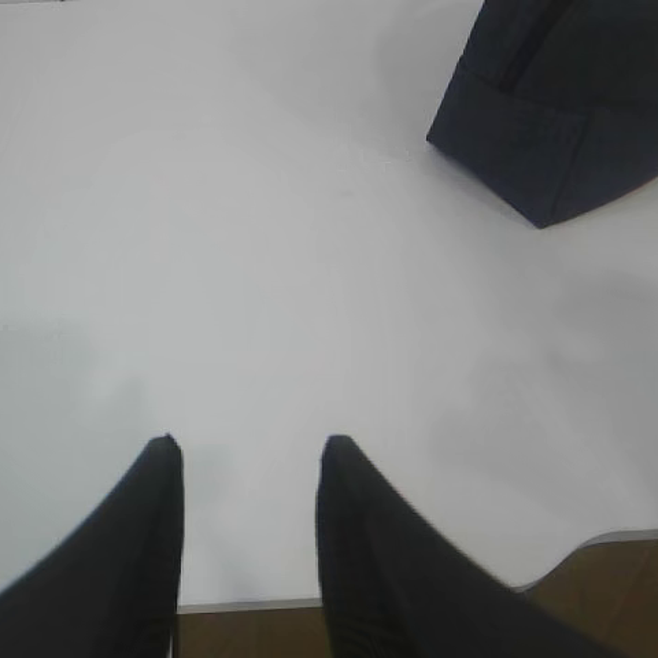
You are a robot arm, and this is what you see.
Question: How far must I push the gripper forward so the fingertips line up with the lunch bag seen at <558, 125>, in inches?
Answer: about 13.8 inches

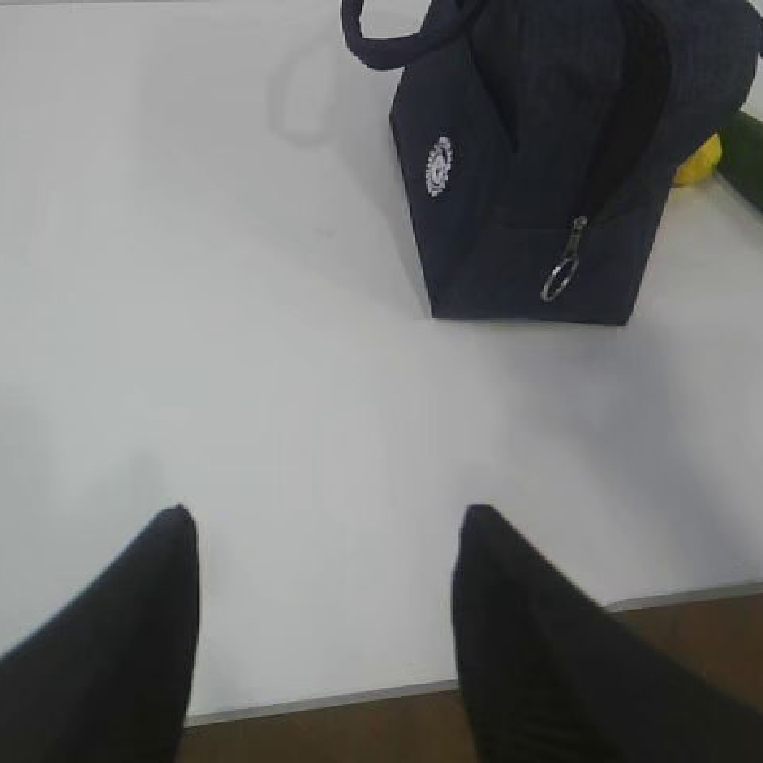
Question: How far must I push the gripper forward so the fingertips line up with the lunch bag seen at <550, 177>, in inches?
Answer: about 11.6 inches

